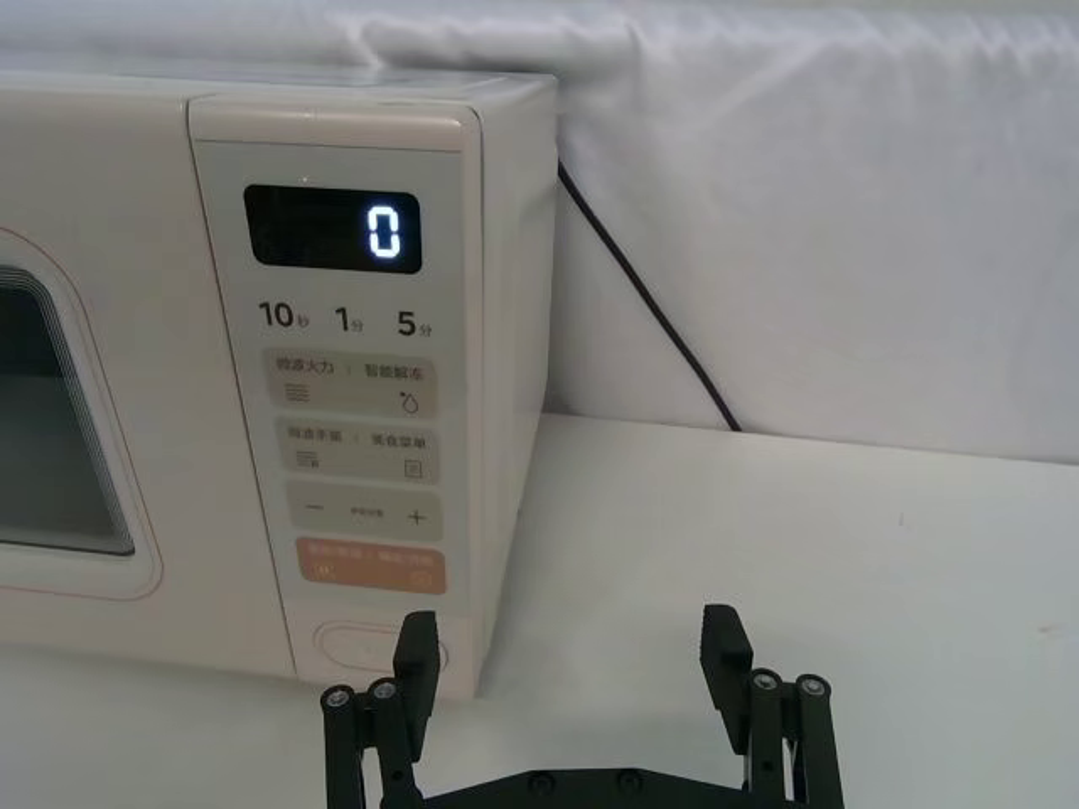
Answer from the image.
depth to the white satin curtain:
17 inches
